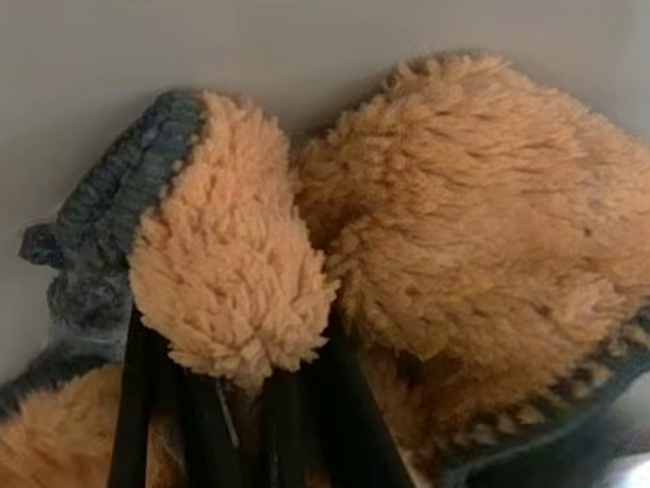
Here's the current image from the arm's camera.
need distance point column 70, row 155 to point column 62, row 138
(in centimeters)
0.3 cm.
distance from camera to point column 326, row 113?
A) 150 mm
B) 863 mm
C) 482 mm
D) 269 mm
A
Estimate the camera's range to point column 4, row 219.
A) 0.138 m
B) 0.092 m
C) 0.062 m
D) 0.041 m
A
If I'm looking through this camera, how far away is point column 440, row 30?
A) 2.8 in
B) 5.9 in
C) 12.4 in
B
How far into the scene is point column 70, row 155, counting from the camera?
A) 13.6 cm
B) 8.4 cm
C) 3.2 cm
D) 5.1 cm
A
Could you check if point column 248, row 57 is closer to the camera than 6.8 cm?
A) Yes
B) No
B
